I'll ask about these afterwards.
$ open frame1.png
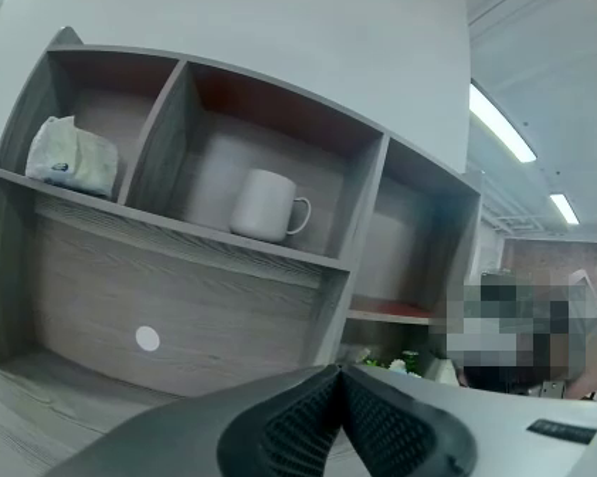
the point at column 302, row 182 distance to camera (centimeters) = 40
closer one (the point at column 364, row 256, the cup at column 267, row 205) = cup at column 267, row 205
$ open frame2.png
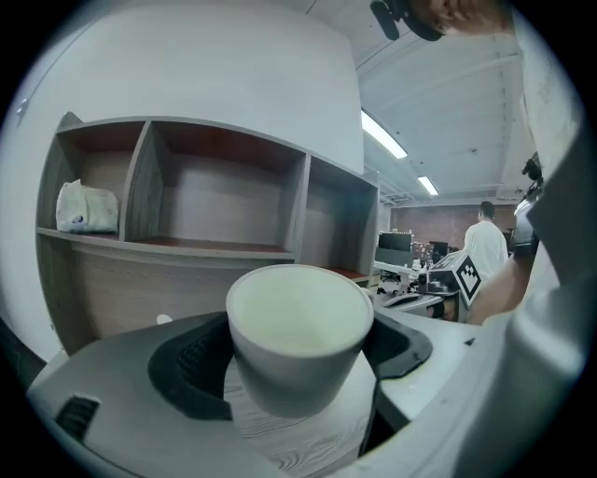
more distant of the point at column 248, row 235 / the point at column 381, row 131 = point at column 381, row 131
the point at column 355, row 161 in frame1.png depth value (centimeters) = 38
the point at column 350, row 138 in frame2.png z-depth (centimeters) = 50
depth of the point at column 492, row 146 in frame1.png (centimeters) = 195
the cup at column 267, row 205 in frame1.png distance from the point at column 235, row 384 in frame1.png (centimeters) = 36
